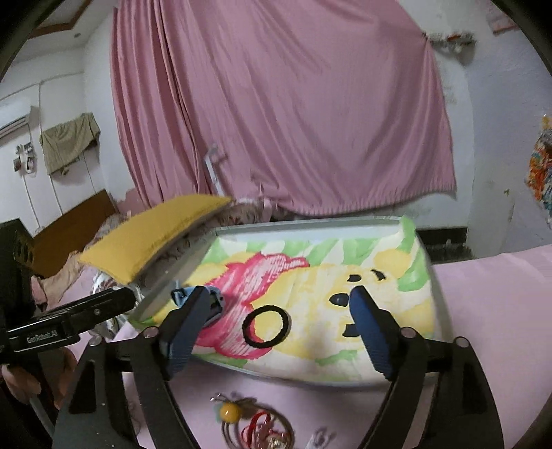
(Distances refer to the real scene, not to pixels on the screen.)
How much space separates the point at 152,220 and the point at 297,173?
35.90 inches

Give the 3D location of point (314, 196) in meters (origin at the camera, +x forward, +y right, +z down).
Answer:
(1.335, 0.235, -0.239)

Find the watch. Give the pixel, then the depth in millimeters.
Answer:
[198,297], 97 millimeters

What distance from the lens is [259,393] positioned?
14.8 cm

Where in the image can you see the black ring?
(265, 325)

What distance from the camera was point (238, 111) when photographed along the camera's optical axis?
1.17 metres

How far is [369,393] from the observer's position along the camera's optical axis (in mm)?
125

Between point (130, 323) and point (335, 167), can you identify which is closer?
point (130, 323)

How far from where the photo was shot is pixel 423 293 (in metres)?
0.18

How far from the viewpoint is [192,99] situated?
1.18 meters

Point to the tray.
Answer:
(345, 221)

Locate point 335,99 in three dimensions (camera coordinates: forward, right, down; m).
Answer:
(0.987, 0.325, -0.751)

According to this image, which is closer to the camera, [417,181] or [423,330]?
[423,330]

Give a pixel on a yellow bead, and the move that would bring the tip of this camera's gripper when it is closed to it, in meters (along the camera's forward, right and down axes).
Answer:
(229,411), offset (-0.009, -0.039, 0.104)

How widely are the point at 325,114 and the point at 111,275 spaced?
124.1 centimetres

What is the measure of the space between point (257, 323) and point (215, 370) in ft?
0.23

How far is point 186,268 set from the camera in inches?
13.10

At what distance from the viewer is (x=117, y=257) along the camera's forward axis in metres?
0.49

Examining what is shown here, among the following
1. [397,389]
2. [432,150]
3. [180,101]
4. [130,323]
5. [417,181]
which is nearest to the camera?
[397,389]

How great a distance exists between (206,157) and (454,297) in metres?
1.49

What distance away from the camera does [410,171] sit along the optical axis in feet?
3.38
